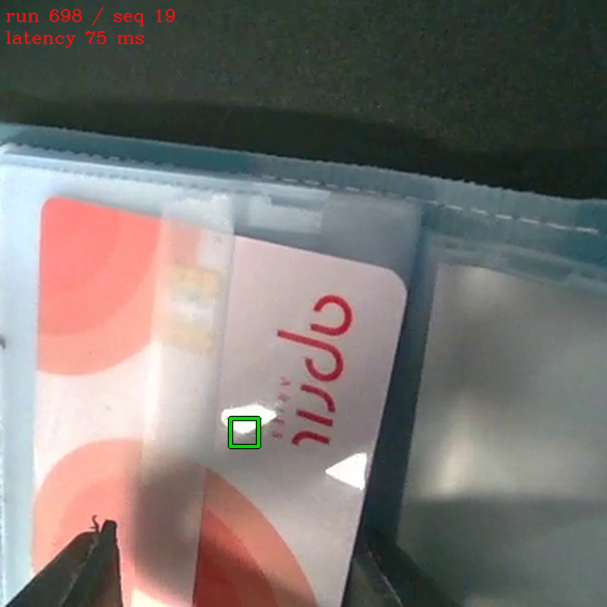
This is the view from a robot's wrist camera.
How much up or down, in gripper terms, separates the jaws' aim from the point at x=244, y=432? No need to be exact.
up: 2 cm

